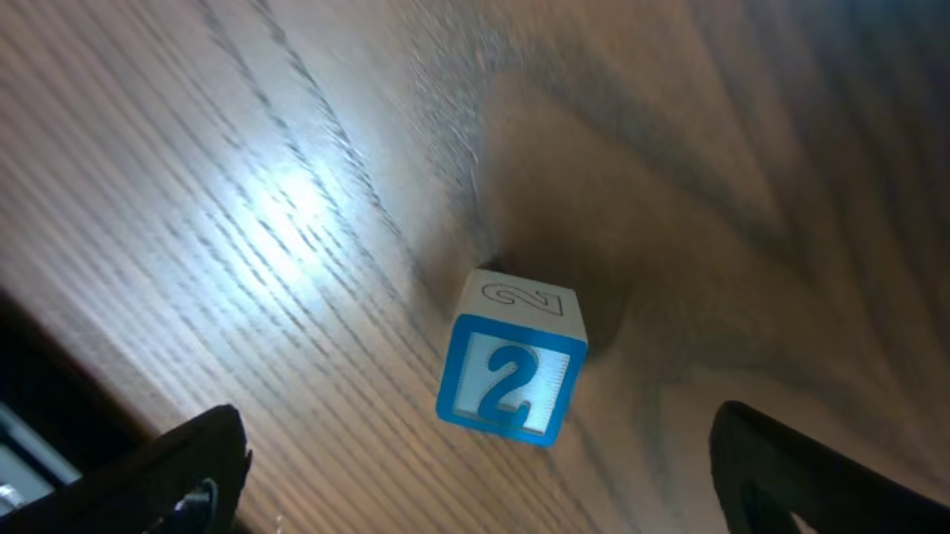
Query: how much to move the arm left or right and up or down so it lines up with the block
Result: Move 11 millimeters right and 13 millimeters up.
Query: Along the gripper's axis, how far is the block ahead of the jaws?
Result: 17 millimeters in the pointing direction.
